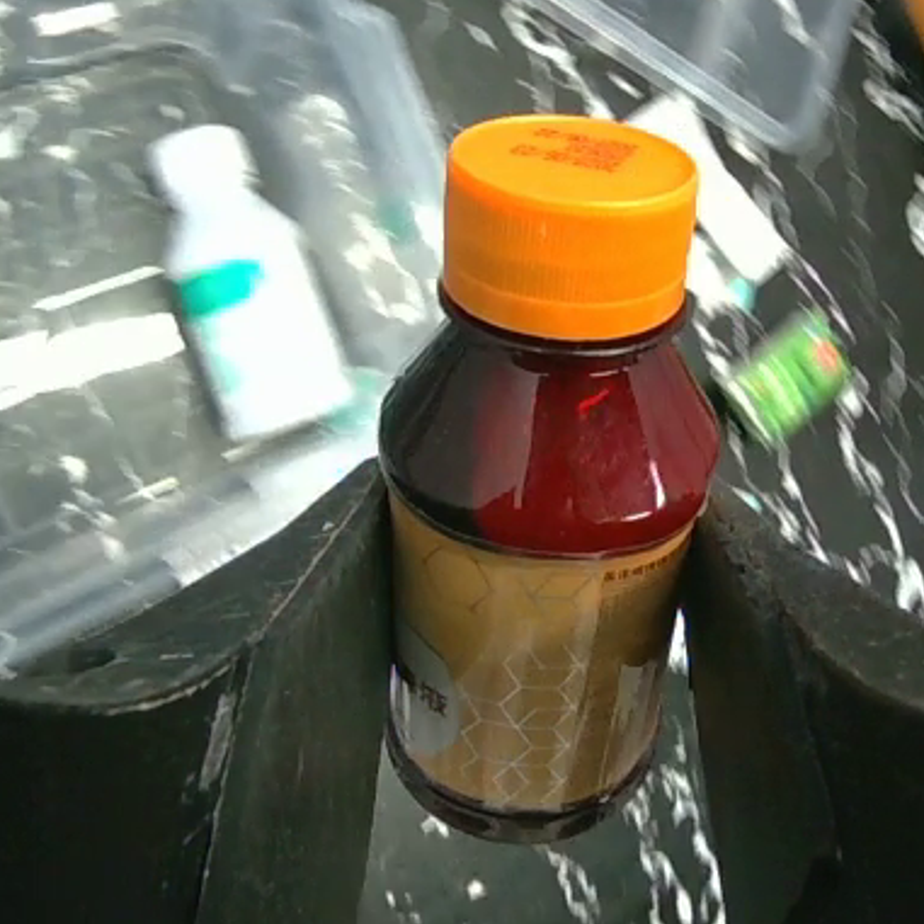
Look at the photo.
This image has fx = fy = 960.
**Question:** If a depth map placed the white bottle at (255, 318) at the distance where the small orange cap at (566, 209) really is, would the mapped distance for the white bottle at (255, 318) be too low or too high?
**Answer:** Too low.

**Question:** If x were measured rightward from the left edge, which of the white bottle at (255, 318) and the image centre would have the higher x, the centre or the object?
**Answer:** The centre.

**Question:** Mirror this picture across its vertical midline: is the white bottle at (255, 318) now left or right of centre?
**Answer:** Right.

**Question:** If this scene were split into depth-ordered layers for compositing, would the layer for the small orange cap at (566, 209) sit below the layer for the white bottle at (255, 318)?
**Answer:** No.

